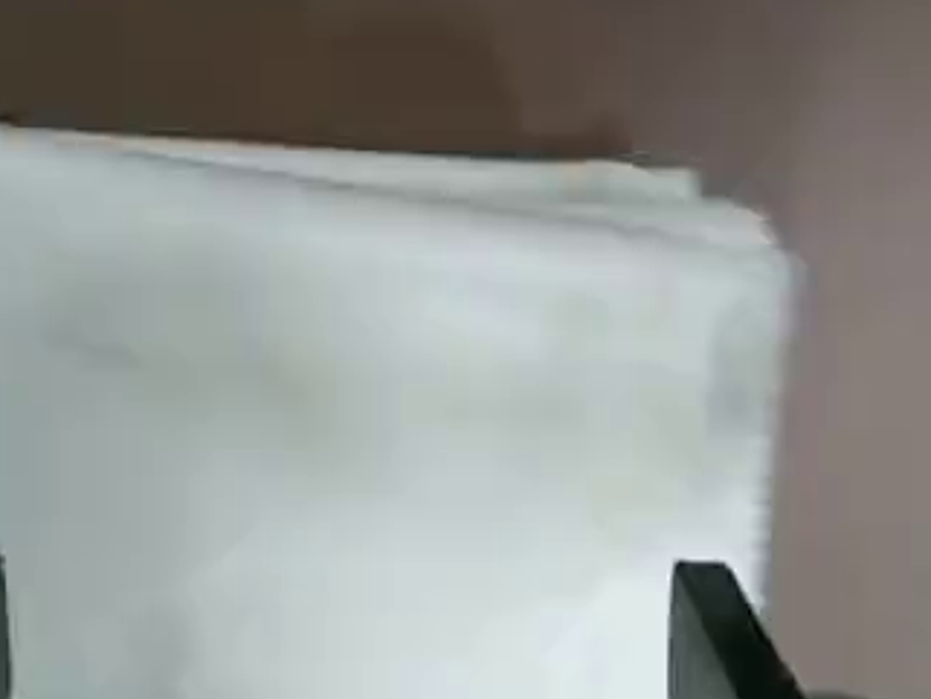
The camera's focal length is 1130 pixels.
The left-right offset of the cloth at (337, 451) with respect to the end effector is 0.9 cm left.
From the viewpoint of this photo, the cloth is 25.3 cm away.
